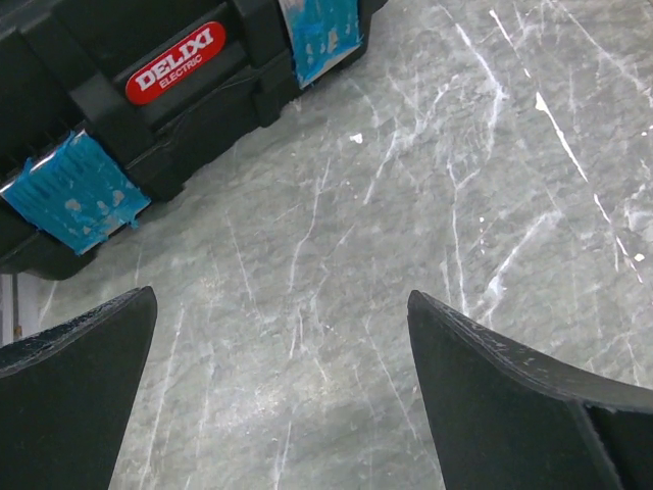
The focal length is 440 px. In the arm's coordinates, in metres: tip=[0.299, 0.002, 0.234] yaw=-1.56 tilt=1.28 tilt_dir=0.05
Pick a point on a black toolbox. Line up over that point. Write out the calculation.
Black toolbox: at (33, 86)
Where the gripper would land: (317, 374)
Gap right in the picture ≈ -0.149 m
Gap up in the picture ≈ 0.135 m
Picture right, in the arm's axes = (cos(yaw), sin(yaw)) = (cos(-1.56), sin(-1.56)) = (0.011, -1.000)
Picture up, in the arm's axes = (-sin(yaw), cos(yaw)) = (1.000, 0.011)
Move = gap right × picture right + gap up × picture up = -0.149 × (0.011, -1.000) + 0.135 × (1.000, 0.011) = (0.133, 0.150) m
Goal = tip + move = (0.299, 0.002) + (0.133, 0.150) = (0.432, 0.152) m
Distance to move = √(0.133² + 0.150²) = 0.200 m
Lined up to begin with (within 0.02 m)? 0.200 ≥ 0.02, so no
